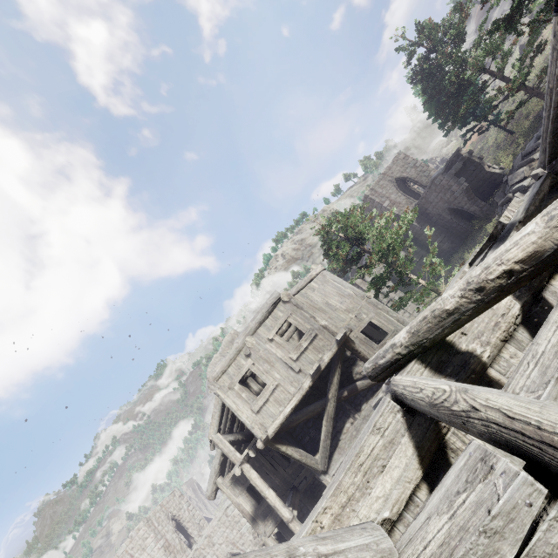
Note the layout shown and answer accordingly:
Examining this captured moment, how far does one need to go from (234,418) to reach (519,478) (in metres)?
16.5

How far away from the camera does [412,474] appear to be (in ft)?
12.2

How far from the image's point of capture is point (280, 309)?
438 inches

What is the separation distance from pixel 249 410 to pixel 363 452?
284 inches

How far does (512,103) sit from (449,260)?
21.1m

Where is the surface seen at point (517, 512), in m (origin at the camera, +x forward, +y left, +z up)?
(1.50, -1.28, -1.25)

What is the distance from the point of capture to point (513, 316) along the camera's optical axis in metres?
4.15

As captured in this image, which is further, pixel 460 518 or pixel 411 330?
pixel 411 330

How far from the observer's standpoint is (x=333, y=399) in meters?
10.7

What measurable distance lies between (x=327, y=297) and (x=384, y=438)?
9384 mm

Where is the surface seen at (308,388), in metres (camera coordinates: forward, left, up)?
(10.07, -1.05, -3.95)

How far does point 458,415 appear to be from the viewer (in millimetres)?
2395

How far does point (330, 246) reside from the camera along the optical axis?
1648 cm

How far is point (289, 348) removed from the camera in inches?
418

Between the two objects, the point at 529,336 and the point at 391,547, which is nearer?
the point at 391,547

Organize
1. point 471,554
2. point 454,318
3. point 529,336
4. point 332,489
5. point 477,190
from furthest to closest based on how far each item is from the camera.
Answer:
1. point 477,190
2. point 529,336
3. point 332,489
4. point 454,318
5. point 471,554

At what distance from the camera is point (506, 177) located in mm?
18203

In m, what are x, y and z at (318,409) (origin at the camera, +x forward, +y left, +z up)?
(10.73, -1.53, -5.01)

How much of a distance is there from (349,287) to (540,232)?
10.5 meters

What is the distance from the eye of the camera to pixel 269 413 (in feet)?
33.4

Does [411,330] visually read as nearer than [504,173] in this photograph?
Yes

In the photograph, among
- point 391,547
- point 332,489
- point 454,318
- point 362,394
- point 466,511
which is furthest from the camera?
point 362,394

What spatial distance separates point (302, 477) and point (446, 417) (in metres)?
13.8
